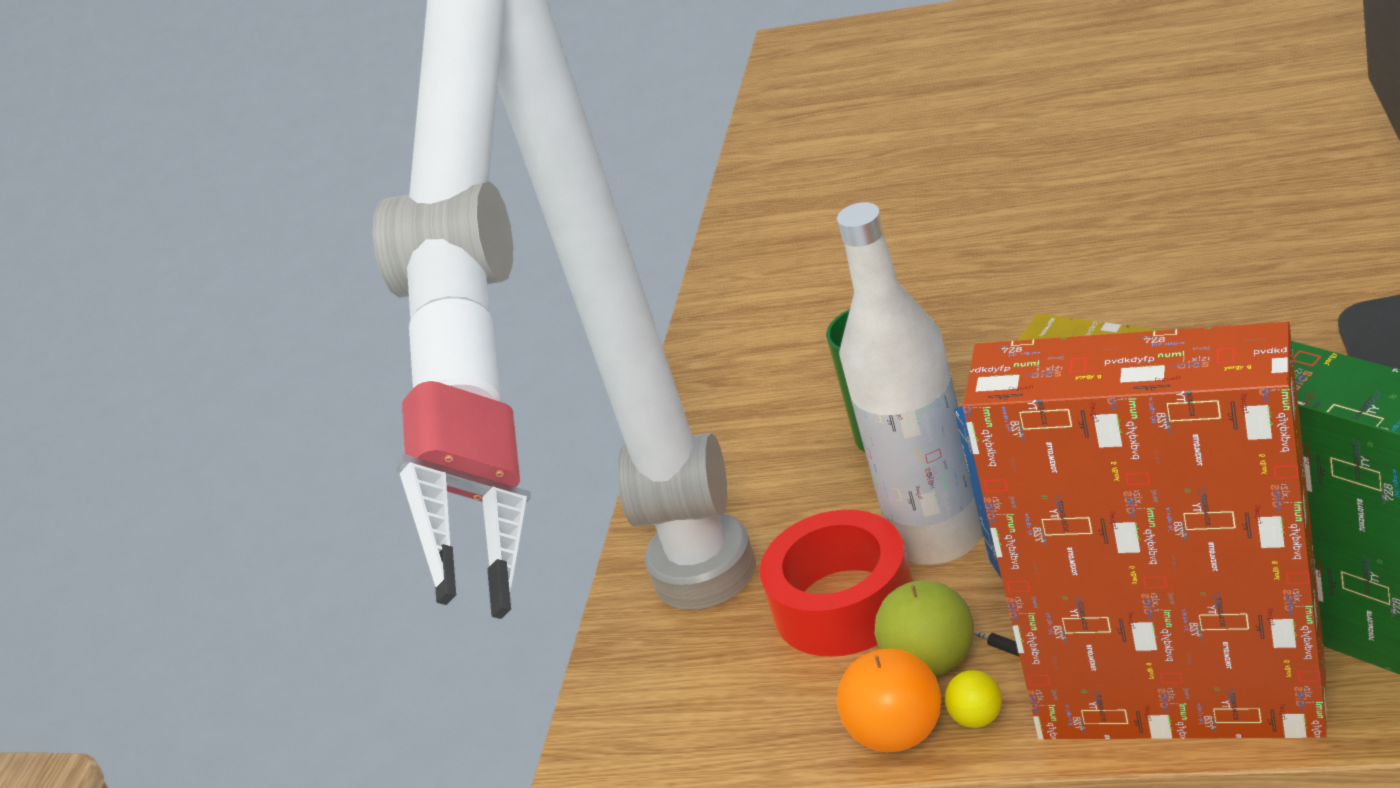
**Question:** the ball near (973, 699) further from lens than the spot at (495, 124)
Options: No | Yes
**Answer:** No

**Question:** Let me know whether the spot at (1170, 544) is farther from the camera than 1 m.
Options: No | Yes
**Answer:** Yes

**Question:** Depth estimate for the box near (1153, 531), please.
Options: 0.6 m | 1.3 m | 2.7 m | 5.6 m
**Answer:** 1.3 m

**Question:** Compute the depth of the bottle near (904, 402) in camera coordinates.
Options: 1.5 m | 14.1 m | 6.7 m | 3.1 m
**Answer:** 1.5 m

